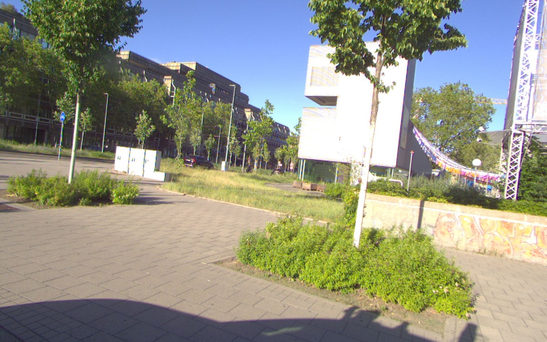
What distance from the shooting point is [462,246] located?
7.99 metres

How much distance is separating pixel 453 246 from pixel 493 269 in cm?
168

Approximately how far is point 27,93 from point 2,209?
2472 inches

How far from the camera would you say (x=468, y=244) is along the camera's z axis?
7936 mm

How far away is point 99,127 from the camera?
66.5m

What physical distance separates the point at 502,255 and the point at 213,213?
643 centimetres

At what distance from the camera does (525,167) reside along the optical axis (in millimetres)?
14492

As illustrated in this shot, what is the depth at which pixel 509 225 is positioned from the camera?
7.61 metres

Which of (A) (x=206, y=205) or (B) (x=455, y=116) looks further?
(B) (x=455, y=116)

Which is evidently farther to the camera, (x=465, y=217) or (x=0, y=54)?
(x=0, y=54)

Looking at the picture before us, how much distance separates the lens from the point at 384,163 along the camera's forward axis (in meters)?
32.1

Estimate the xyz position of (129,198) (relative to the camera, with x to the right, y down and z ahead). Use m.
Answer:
(-3.46, 0.64, 8.48)

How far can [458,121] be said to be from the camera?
66.1m

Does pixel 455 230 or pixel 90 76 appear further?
pixel 90 76

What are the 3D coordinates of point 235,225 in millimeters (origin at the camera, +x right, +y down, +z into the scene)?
(-808, 1116, 7560)

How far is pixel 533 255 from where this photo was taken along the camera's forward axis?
7.39 metres

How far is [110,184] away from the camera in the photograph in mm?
8464

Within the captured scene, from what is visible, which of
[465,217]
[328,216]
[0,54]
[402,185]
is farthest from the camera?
[0,54]

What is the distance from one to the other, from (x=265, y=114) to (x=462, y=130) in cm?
4622

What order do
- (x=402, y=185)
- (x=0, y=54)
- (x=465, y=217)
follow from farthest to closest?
(x=0, y=54), (x=402, y=185), (x=465, y=217)

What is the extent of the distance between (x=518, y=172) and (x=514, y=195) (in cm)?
282

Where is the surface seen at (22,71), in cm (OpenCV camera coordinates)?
(-3662, -1396, 5122)

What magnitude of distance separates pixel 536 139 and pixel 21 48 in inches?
2500
